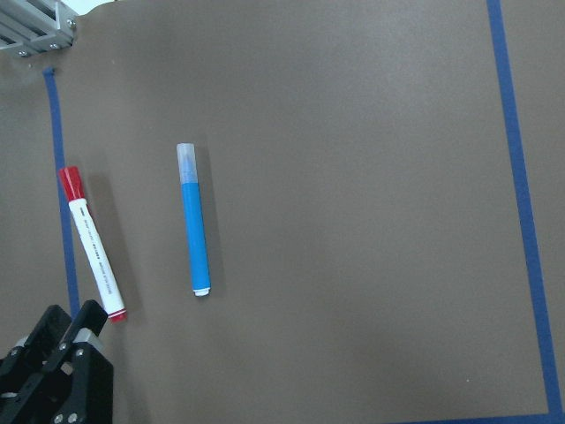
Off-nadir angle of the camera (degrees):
10
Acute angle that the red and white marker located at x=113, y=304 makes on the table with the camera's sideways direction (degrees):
67
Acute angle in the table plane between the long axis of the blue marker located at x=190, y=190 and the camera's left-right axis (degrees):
82
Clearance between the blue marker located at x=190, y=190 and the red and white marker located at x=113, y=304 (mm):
68
